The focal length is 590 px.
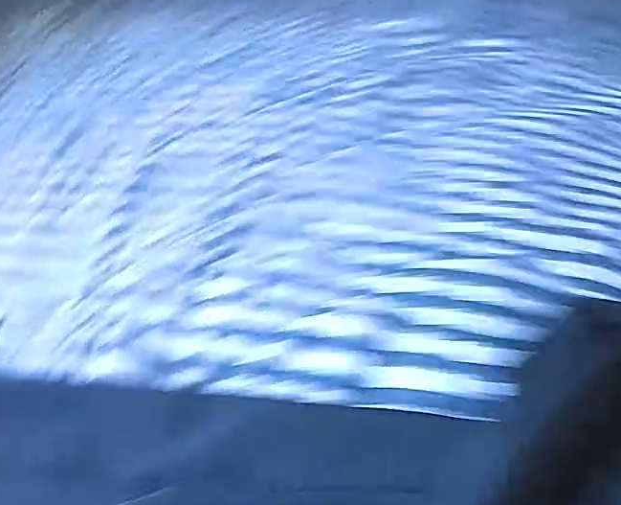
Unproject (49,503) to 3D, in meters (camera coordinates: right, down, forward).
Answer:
(-0.128, 0.111, 0.245)

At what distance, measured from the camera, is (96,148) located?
1.510 ft

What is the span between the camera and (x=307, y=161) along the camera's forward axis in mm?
433

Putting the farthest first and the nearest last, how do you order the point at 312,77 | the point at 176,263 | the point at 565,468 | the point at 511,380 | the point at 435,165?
the point at 312,77 → the point at 435,165 → the point at 176,263 → the point at 511,380 → the point at 565,468

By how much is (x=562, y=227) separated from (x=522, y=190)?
1.70 inches

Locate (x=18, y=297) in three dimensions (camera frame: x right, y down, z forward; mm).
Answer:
(-187, 18, 349)

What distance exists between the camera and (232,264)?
1.174 ft

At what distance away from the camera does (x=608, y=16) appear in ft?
2.533

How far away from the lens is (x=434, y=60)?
56.7 centimetres

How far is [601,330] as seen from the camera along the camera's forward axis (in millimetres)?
312

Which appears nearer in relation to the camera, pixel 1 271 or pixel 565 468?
pixel 565 468

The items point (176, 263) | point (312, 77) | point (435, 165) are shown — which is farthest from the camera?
point (312, 77)

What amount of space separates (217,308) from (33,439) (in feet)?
0.412

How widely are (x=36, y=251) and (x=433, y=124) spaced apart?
31.6 cm

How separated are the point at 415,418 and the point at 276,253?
13.8 centimetres

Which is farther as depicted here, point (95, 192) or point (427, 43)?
point (427, 43)

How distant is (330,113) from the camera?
1.581 ft

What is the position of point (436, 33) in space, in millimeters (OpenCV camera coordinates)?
(132, -253, 625)

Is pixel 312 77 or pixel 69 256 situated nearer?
pixel 69 256

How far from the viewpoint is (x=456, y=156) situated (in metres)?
0.440

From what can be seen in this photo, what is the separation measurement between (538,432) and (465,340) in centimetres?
7.1

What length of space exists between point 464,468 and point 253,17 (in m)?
0.564

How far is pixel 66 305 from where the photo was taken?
343 mm
